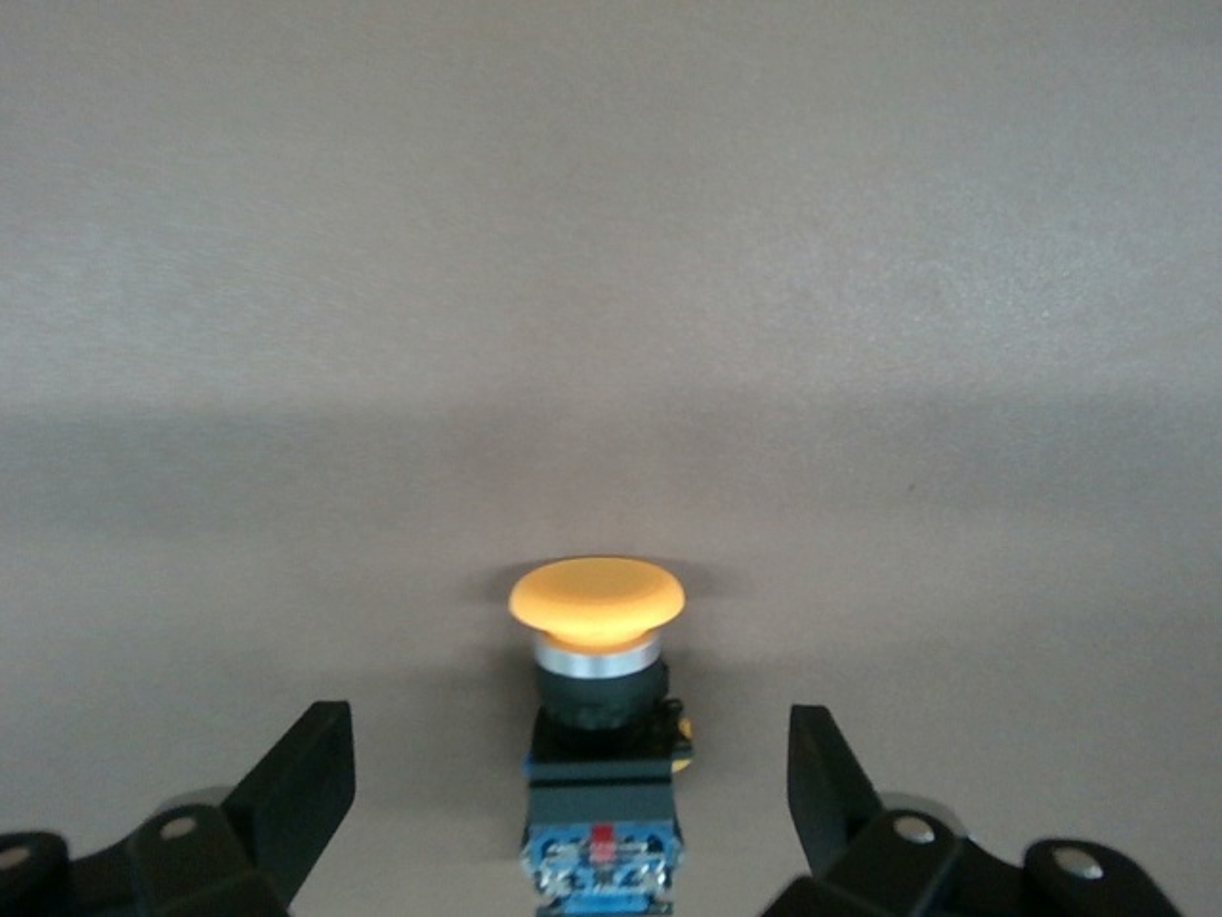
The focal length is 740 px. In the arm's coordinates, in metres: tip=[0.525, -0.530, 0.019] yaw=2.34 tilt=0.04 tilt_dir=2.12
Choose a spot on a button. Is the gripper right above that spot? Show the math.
Button: pixel (596, 711)
Spot straight below the gripper: (570, 746)
Offset right in the image ≈ 0.006 m
Offset up in the image ≈ 0.009 m
Image right, in the arm's axes = (cos(yaw), sin(yaw)) = (cos(2.34), sin(2.34)) = (-0.696, 0.718)
Image up, in the arm's axes = (-sin(yaw), cos(yaw)) = (-0.718, -0.696)
Move = offset right · image right + offset up · image up = 0.006 · (-0.696, 0.718) + 0.009 · (-0.718, -0.696) = (-0.011, -0.002) m
New position = tip + move = (0.525, -0.530) + (-0.011, -0.002) = (0.514, -0.532) m
Distance to move = √((-0.011)² + (-0.002)²) = 0.011 m
Lined up (within 0.02 m)? 0.011 < 0.02, so yes
